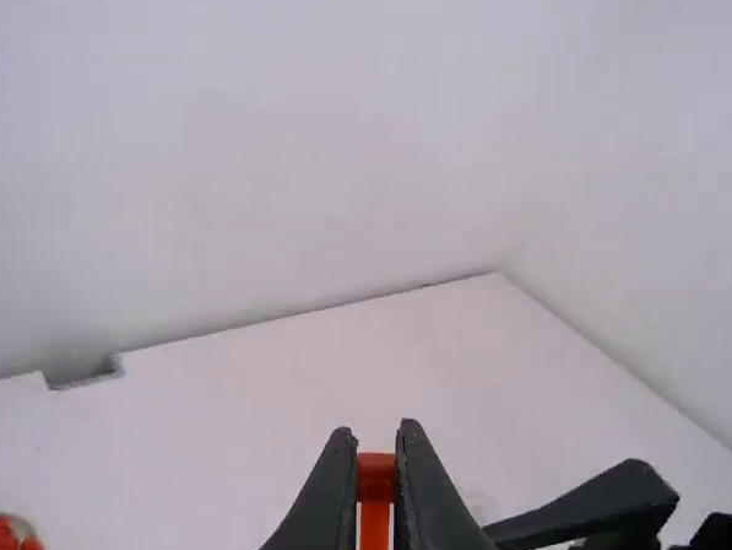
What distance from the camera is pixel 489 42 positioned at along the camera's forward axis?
0.615 m

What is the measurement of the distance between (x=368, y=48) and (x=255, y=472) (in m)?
0.440

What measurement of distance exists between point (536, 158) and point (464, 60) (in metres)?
0.335

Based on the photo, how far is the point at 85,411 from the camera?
437 mm

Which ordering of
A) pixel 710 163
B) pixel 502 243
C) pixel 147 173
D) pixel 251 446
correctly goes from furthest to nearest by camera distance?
pixel 502 243 → pixel 710 163 → pixel 251 446 → pixel 147 173

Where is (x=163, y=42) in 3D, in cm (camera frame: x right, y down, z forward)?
(-16.1, -18.5, 38.0)

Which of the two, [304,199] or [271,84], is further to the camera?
[304,199]

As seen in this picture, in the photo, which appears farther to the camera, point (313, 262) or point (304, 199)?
point (313, 262)

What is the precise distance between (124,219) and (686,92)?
0.836 m

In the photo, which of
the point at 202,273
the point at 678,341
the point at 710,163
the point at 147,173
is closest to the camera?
the point at 147,173

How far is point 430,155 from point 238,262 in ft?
1.005

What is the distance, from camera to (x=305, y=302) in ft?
2.260

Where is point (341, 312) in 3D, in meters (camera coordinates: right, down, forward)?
(-0.036, 0.055, 0.709)

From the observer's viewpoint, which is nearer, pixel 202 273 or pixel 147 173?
pixel 147 173

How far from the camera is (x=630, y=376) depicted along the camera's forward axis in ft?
2.832

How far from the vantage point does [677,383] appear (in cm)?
82.2

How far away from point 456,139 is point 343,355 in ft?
1.140

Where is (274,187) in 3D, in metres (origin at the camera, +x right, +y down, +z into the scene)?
(-0.102, -0.097, 0.532)

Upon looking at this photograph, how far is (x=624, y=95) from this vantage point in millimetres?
817

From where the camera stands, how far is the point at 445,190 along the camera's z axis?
2.454 feet

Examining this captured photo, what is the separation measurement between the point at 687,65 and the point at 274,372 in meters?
0.786

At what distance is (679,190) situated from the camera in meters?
0.778

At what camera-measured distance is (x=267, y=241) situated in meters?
0.574
